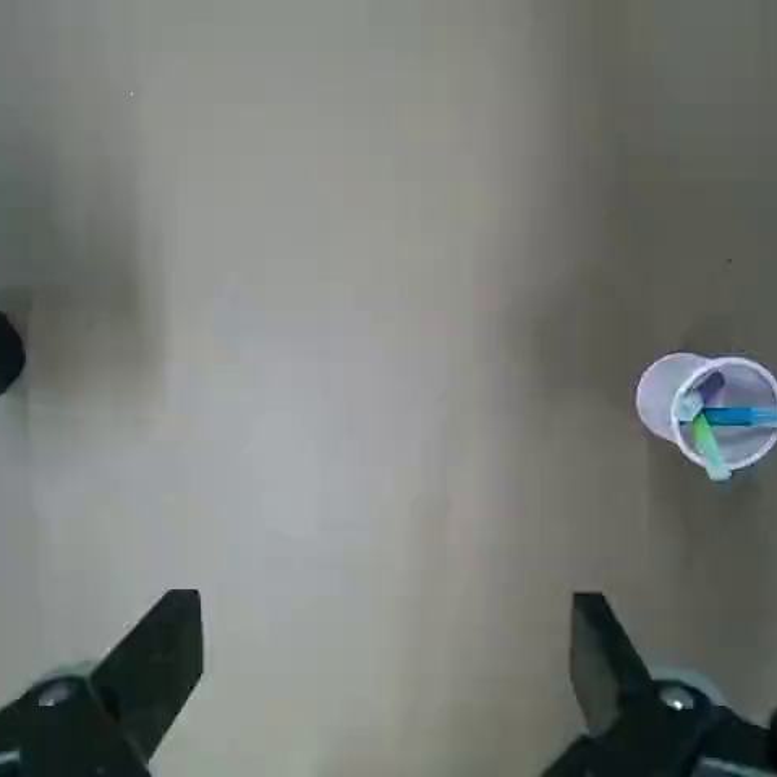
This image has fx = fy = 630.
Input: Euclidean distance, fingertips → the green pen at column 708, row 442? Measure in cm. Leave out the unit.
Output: 42.0
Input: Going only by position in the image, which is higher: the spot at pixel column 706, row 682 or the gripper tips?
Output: The gripper tips
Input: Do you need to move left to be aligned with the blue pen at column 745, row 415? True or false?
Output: False
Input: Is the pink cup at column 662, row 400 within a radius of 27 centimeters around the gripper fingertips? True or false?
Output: False
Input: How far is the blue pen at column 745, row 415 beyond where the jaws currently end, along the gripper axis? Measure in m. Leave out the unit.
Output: 0.355
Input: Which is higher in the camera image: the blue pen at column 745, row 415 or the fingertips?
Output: The blue pen at column 745, row 415
